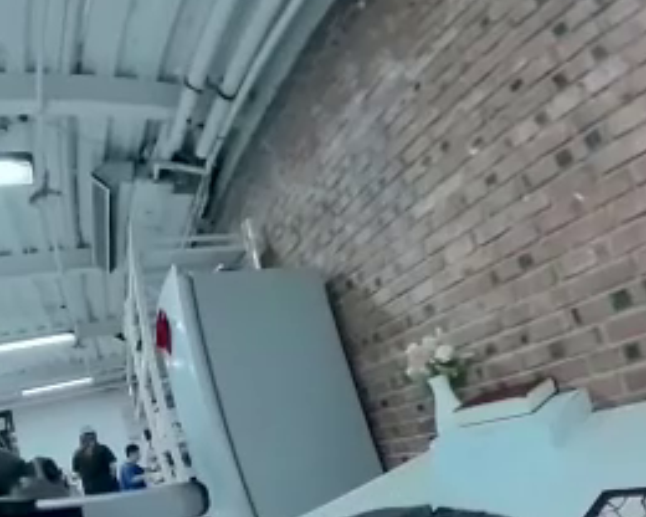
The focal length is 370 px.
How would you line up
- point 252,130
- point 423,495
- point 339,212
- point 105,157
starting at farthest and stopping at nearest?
point 105,157
point 252,130
point 339,212
point 423,495

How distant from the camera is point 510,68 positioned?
33.96 inches

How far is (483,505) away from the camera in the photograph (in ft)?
1.50

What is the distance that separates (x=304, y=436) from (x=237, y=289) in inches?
21.57

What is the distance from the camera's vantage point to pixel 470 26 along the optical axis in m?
0.97

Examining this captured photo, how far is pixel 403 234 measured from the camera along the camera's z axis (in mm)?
1213

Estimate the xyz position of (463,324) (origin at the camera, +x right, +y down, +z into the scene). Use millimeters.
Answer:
(396, 185, 1005)

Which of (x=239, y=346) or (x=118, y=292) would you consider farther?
(x=118, y=292)

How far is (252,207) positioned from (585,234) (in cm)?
189.9

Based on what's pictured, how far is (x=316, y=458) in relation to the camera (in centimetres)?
116.2

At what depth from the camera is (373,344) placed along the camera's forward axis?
1.37 m

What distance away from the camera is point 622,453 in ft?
1.31

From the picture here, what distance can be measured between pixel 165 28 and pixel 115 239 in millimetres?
1763

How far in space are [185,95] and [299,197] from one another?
2.587ft

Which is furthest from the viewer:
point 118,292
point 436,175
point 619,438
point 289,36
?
point 118,292

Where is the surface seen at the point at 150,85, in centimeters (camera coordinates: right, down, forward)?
(-103.3, -100.5, 217.7)

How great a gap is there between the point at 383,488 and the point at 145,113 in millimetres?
2257

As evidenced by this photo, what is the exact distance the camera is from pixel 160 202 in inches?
107.55

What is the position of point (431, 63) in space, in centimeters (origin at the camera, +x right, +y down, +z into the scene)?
(30.7, -62.1, 110.3)

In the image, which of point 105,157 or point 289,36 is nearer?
point 289,36

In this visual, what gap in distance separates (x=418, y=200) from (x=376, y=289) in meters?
0.36

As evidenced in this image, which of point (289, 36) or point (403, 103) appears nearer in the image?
point (403, 103)

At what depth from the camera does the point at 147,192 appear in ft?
8.61
